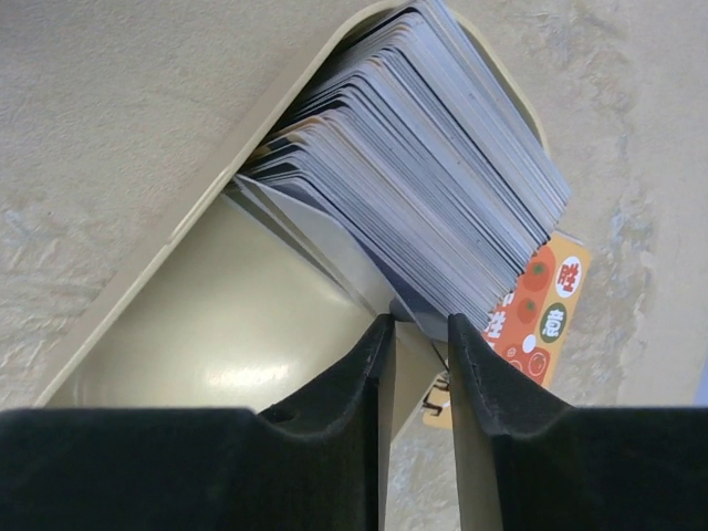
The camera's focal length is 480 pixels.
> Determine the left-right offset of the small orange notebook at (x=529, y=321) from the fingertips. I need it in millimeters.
right by 53
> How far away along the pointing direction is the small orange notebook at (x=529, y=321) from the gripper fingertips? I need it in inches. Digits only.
1.9
